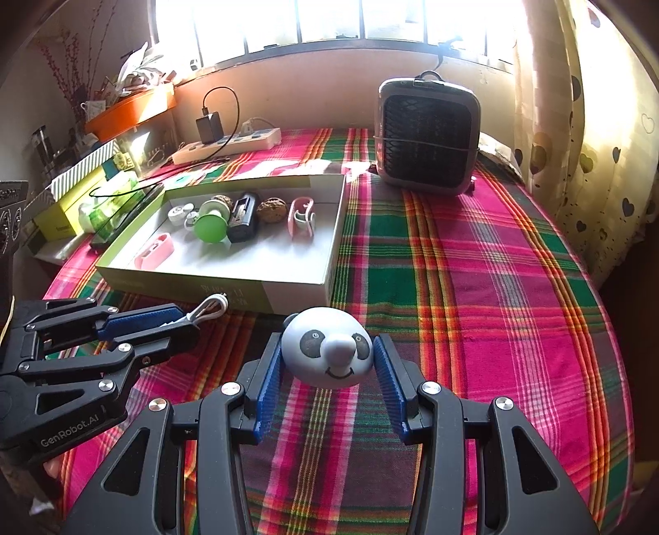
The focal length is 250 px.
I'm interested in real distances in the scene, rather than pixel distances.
How far would I have to move to get from point (x=482, y=284) to point (x=218, y=334) in a straight line?
roughly 206 mm
Taking point (x=325, y=346) as the reference, how far behind it is point (x=223, y=208) in depth?
The gap is 135 mm.
How far does point (x=218, y=334) lie from the point of view of this shot?
Looks like 166 mm.
Between point (x=309, y=263) and point (x=394, y=311), which is at greater depth?
Point (x=309, y=263) is further.
How far is point (x=223, y=208) away from point (x=309, y=263)?
114 mm
Out of point (x=482, y=284) and point (x=234, y=259), which one is the farther away?
I'd go with point (x=234, y=259).
